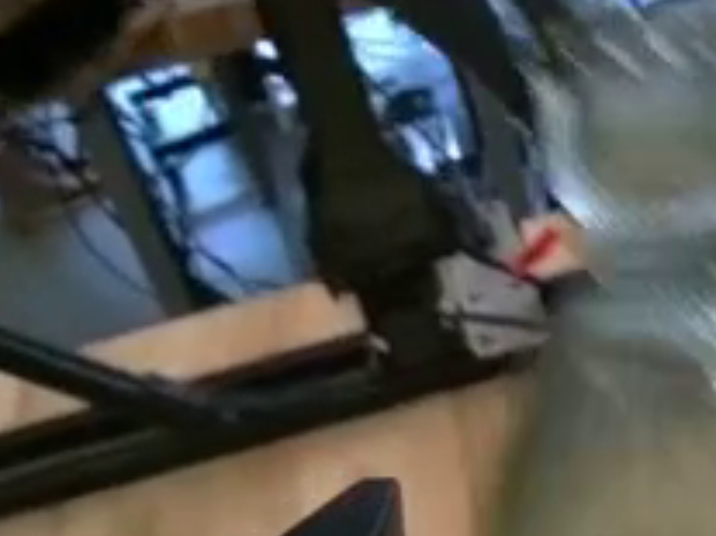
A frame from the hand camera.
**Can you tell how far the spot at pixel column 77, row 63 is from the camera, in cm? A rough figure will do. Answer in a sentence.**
In camera coordinates, the spot at pixel column 77, row 63 has a depth of 23 centimeters.

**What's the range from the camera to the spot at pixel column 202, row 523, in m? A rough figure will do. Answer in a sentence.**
In this image, the depth of the spot at pixel column 202, row 523 is roughly 0.69 meters.

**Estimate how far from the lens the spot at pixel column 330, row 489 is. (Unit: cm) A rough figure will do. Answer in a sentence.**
The estimated depth of the spot at pixel column 330, row 489 from the camera is 67 centimeters.

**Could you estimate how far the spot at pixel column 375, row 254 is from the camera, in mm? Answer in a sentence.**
Measured from the camera, the spot at pixel column 375, row 254 is 653 millimeters away.

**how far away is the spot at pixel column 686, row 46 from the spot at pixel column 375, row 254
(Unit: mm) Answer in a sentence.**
The straight-line distance between the spot at pixel column 375, row 254 and the spot at pixel column 686, row 46 is 505 millimeters.

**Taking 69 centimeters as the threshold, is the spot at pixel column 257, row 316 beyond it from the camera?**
yes

